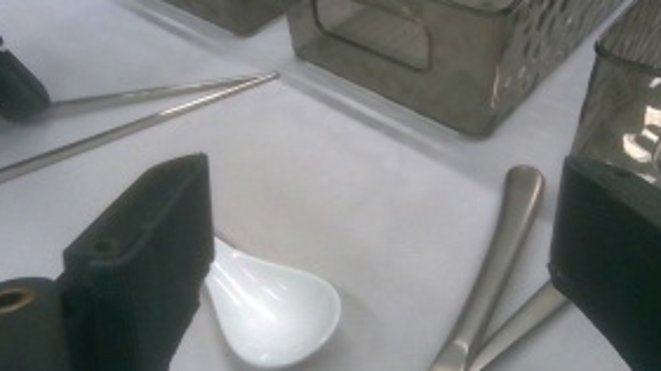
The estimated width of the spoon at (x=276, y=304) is 42 millimetres.
